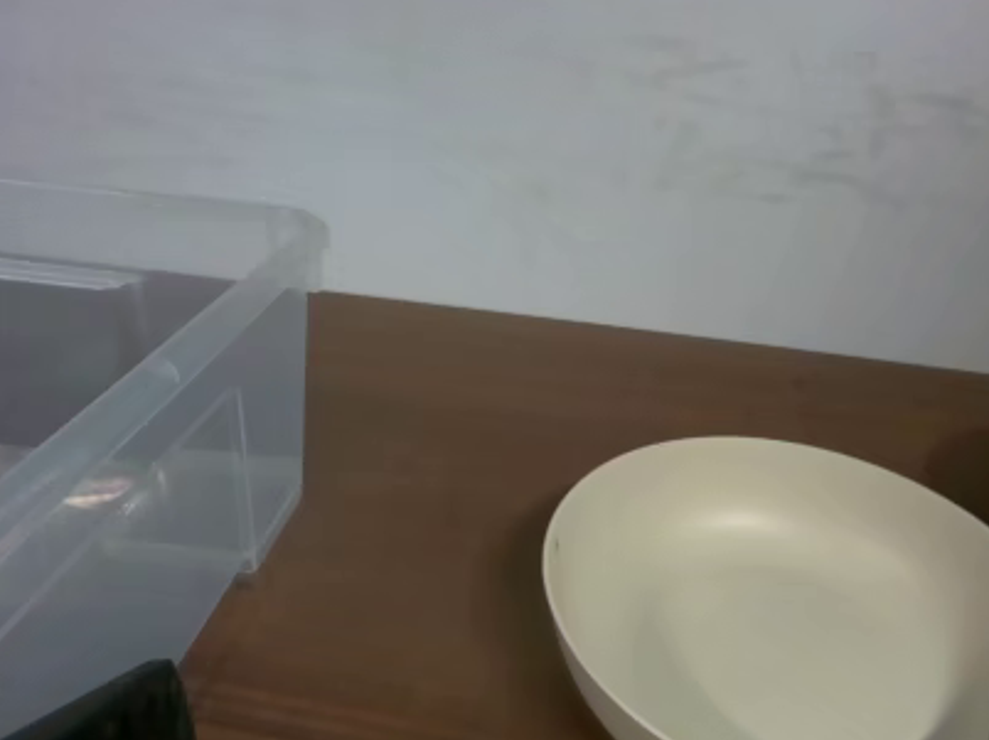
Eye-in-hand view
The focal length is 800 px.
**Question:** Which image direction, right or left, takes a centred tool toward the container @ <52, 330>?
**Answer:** Left

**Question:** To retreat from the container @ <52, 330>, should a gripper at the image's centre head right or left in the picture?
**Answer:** Right

